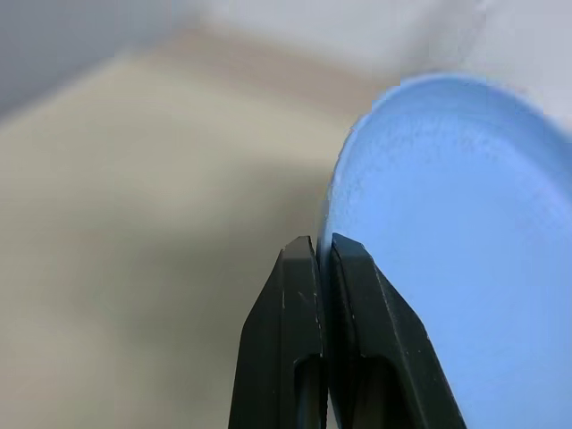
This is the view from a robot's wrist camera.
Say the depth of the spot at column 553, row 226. The camera is 182 mm from the spot at column 553, row 226.
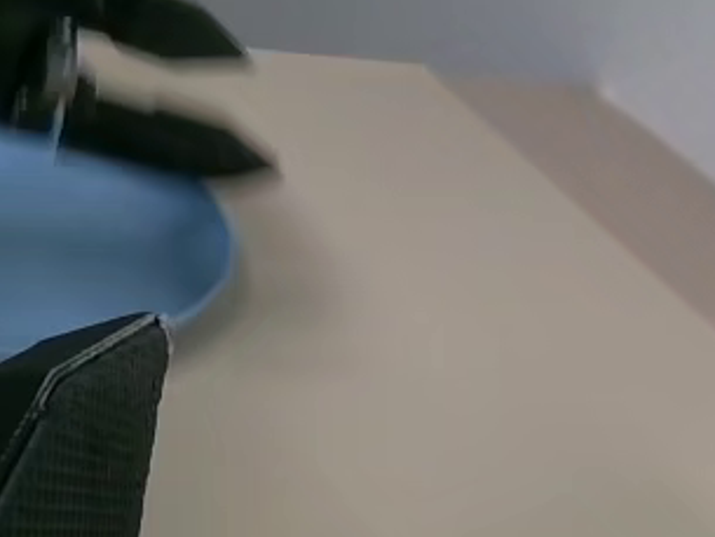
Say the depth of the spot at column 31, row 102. The camera is 322 mm from the spot at column 31, row 102.
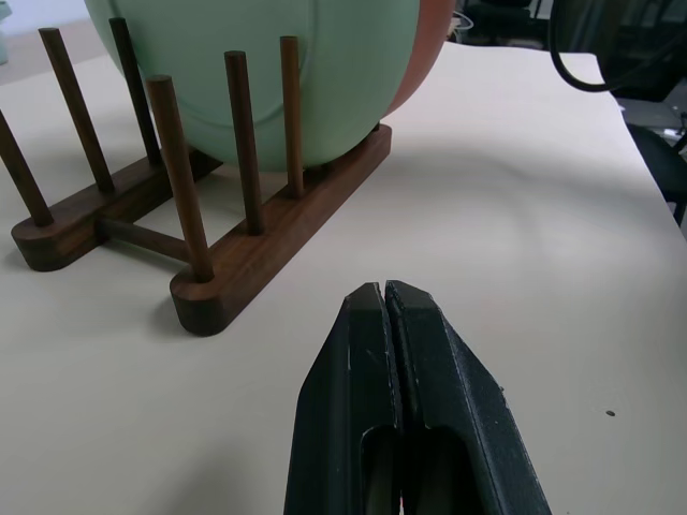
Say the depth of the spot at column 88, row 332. The camera is 170 mm from the spot at column 88, row 332.
